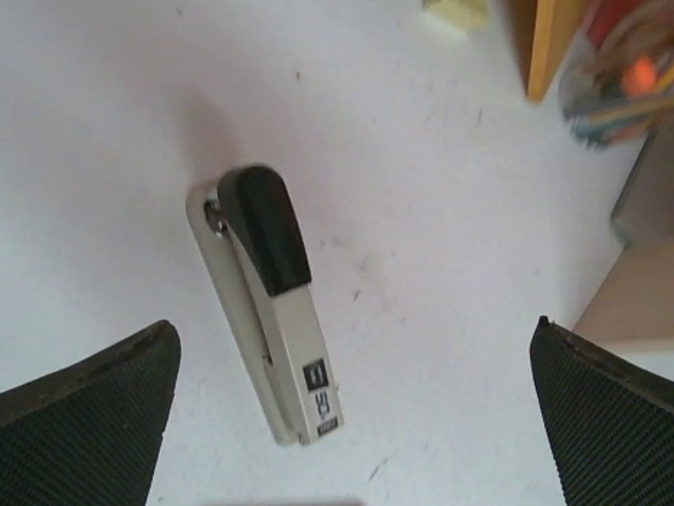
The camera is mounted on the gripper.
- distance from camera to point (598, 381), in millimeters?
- 107 mm
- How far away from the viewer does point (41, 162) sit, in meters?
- 0.279 m
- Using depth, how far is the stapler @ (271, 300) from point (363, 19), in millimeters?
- 240 mm
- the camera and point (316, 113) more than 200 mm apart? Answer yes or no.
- yes
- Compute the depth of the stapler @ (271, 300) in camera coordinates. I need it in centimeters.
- 27.6 cm
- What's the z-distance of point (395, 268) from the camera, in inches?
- 15.0 in
